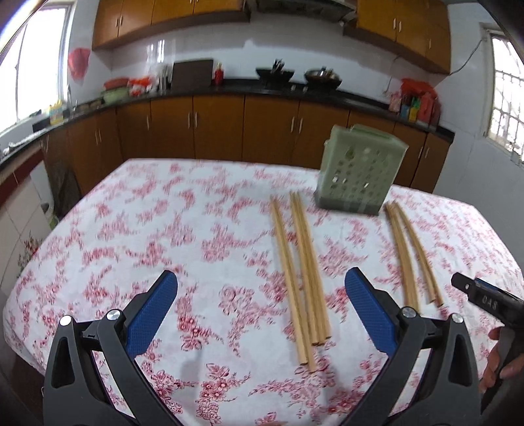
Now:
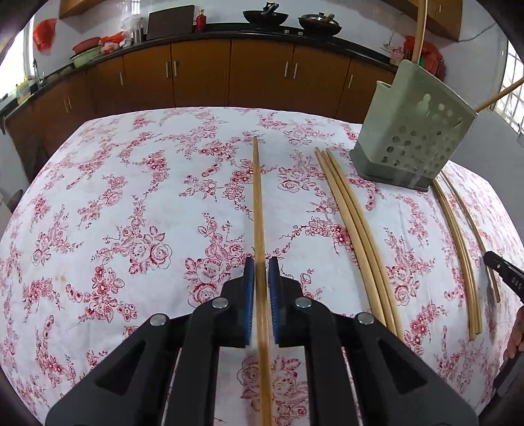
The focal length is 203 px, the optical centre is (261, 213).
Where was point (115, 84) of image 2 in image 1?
[141, 127]
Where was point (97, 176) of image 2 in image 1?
[148, 198]
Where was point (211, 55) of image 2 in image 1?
[227, 110]
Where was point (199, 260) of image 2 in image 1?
[209, 241]
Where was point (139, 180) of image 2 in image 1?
[177, 204]
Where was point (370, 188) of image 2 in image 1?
[322, 214]
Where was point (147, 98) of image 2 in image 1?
[170, 144]
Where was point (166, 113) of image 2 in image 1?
[193, 164]
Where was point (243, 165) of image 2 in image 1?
[239, 200]
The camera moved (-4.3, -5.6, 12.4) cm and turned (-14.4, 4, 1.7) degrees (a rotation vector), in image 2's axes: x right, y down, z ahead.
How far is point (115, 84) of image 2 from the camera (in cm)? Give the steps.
In image 1: (141, 127)
Lens distortion: too large to triangulate
Estimated depth ≈ 92.7 cm
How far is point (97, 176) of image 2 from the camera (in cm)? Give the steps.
In image 1: (148, 198)
Lens distortion: too large to triangulate
Estimated depth ≈ 16.7 cm
